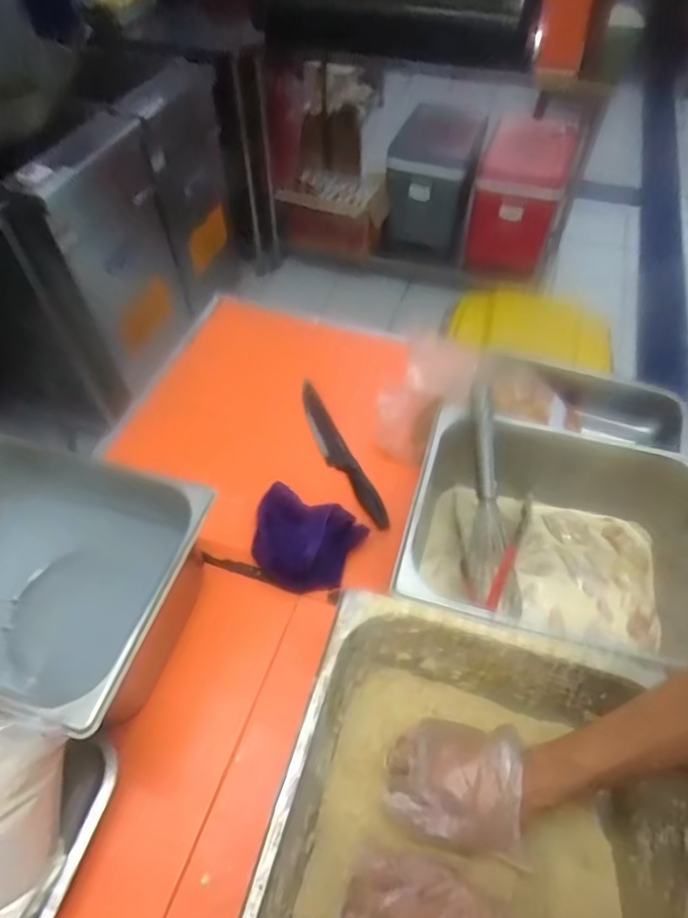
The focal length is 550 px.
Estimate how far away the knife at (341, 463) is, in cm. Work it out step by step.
Edge pixels: (302, 387), (387, 529)
True span parallel to the image plane ≈ 24.4 cm
Span in pixels = √((387 - 302)² + (529 - 387)²) = 165 px
Depth = focal length · true span / span in pixels = 550 · 24.4 / 165 = 81.3 cm
